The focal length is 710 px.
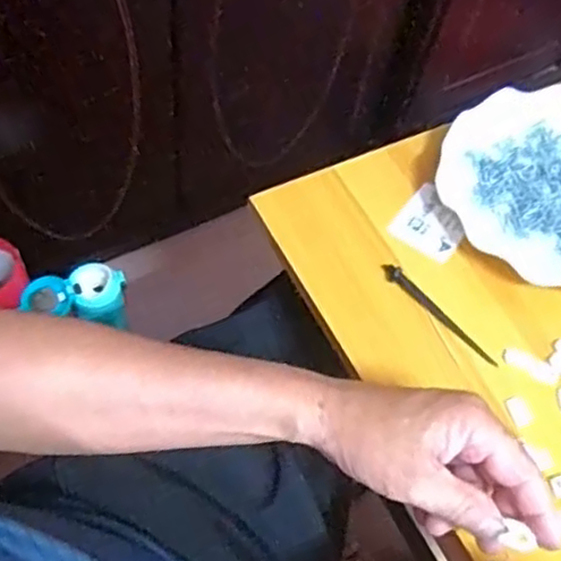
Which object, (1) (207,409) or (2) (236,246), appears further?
(2) (236,246)

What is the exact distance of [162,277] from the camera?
1.080 meters

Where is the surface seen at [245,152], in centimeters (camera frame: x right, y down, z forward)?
(-5.1, -17.5, 101.7)

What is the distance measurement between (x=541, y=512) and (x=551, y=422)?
0.366 ft

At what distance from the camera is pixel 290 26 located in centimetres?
91.5

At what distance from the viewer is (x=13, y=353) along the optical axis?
385 mm

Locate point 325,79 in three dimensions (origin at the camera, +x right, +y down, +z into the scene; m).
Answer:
(0.057, -0.260, 0.982)

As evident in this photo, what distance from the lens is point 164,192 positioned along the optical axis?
1.012 meters

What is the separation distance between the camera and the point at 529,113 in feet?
2.014

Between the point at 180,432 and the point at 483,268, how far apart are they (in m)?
0.266

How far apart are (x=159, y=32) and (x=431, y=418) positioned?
0.588 m

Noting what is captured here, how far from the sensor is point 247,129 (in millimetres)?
1004

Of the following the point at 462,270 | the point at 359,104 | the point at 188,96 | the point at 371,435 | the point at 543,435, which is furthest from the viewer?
the point at 359,104

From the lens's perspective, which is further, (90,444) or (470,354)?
(470,354)

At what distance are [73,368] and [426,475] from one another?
0.665 ft

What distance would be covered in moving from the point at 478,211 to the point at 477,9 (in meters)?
0.531

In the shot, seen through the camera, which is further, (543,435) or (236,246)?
(236,246)

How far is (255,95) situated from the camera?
97.4 cm

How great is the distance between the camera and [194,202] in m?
1.047

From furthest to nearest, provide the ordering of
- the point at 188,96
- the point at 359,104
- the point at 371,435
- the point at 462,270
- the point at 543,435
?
the point at 359,104 → the point at 188,96 → the point at 462,270 → the point at 543,435 → the point at 371,435

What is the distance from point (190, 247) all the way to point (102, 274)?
0.257m

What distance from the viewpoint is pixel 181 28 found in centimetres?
82.2

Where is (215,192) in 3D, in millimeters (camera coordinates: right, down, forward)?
(-95, -125, 1046)
